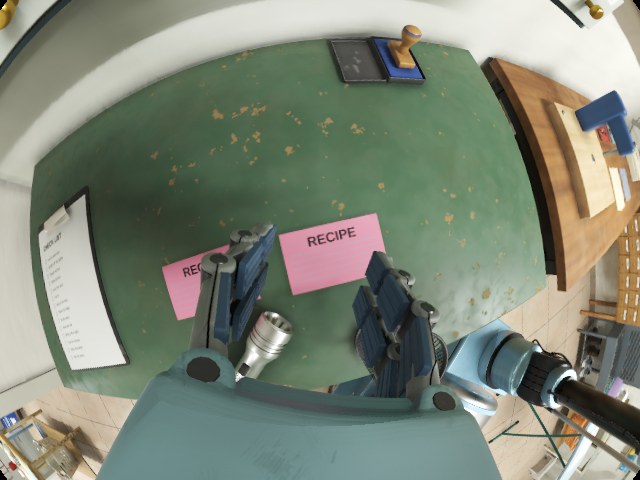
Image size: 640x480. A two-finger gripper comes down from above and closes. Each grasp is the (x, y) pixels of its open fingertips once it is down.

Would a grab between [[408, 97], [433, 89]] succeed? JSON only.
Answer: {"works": false, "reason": "misses"}

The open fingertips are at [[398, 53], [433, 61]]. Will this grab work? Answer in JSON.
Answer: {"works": false, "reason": "finger_hits_object"}

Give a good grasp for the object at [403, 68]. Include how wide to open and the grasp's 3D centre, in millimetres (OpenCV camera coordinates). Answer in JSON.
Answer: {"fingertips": [[398, 31], [415, 52]], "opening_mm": 53, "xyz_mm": [135, -309, 260]}

